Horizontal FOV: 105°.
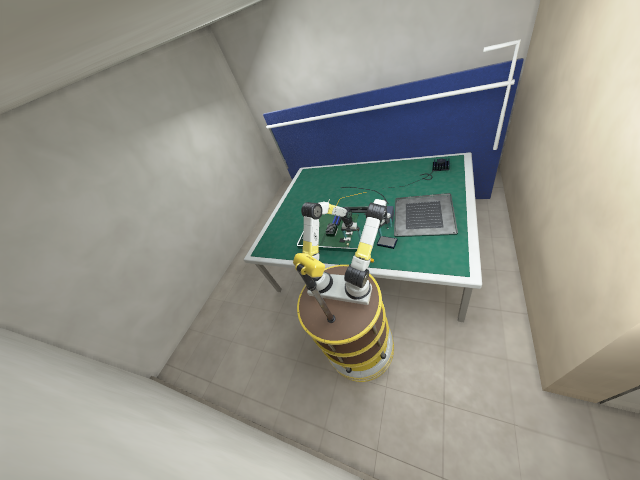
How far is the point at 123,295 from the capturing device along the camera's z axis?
2.38 m

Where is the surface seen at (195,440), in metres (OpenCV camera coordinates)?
(-0.421, 0.678, 0.833)

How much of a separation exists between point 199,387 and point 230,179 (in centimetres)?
257.5

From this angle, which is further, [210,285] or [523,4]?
[210,285]

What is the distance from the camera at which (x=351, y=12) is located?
101.49 inches

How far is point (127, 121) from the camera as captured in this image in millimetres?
2338

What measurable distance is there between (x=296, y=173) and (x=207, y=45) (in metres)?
1.88

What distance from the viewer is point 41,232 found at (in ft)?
6.11

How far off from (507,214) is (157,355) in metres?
4.18

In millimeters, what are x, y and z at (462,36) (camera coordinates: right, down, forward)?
(1420, -2028, 2452)

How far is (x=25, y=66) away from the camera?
32.5cm

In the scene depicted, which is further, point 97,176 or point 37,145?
point 97,176

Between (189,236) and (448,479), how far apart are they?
3.20 m

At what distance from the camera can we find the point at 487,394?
179.1 centimetres

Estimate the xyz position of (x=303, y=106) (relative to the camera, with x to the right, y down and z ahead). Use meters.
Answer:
(-0.189, -1.532, 2.824)

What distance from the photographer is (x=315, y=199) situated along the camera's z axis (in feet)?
9.13

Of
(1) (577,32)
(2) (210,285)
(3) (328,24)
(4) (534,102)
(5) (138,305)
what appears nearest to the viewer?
(1) (577,32)

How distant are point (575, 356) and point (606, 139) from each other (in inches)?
44.65

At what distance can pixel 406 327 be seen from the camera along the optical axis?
7.448ft

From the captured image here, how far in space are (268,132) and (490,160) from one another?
313.8cm

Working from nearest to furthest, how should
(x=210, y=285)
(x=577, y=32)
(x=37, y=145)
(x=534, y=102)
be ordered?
(x=577, y=32) → (x=37, y=145) → (x=534, y=102) → (x=210, y=285)

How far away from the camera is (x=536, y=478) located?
1.47 meters

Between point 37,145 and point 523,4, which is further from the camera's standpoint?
point 523,4
